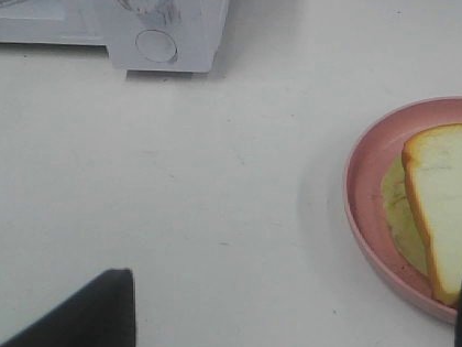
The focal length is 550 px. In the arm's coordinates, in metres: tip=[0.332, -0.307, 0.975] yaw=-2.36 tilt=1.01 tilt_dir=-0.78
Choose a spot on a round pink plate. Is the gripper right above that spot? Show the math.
Round pink plate: at (363, 202)
Going straight down, the gripper lands: below the image
Offset right in the image ≈ 0.058 m
Offset up in the image ≈ 0.185 m
Image right, in the arm's axes = (cos(yaw), sin(yaw)) = (cos(-2.36), sin(-2.36)) = (-0.710, -0.704)
Image up, in the arm's axes = (-sin(yaw), cos(yaw)) = (0.704, -0.710)
Move = offset right * image right + offset up * image up = 0.058 * (-0.710, -0.704) + 0.185 * (0.704, -0.710) = (0.089, -0.172) m
Goal = tip + move = (0.332, -0.307) + (0.089, -0.172) = (0.421, -0.479) m
Length of the move = sqrt(0.089^2 + (-0.172)^2) = 0.194 m
Lined up (within 0.02 m)? 0.194 >= 0.02, so no
